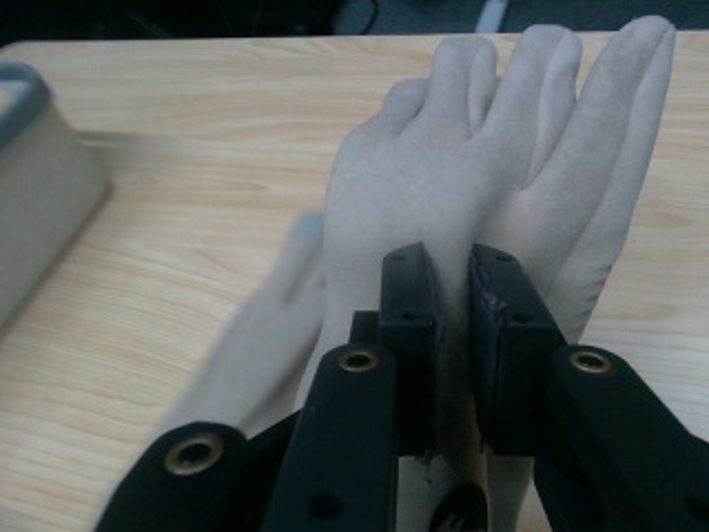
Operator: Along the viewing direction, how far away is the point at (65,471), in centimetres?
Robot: About 24.7 cm.
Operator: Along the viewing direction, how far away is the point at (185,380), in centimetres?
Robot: About 26.2 cm.
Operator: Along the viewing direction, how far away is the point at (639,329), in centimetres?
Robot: About 21.9 cm.
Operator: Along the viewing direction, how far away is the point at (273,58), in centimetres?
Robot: About 44.2 cm.
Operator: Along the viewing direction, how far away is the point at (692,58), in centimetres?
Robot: About 32.2 cm.
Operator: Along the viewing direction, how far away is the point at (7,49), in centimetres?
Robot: About 57.1 cm.
